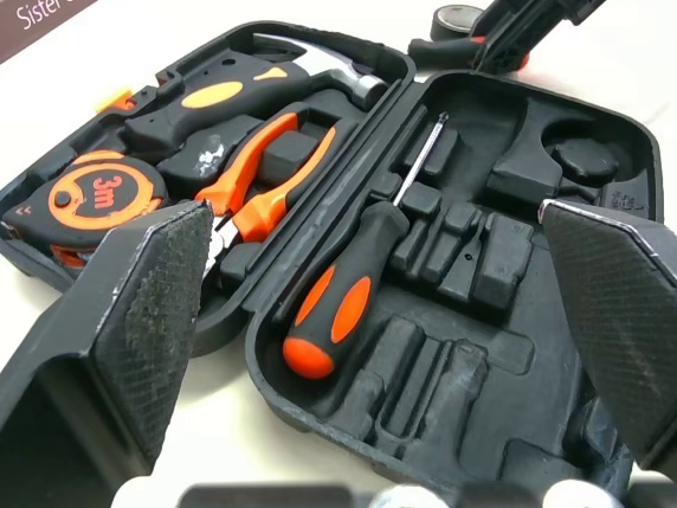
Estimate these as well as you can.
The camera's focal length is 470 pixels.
How far does the surface at (86, 178) lie from the point of view of this shot (cm)?
23.4

What's the distance from my viewpoint to the surface at (558, 139) (cm)?
28.0

in the picture how much farther away the surface at (210, 439) is than the surface at (139, 315)
In cm, please.
12.2

Can you tell me whether the surface at (44, 235) or the surface at (46, 364) is closer to the camera?
surface at (46, 364)

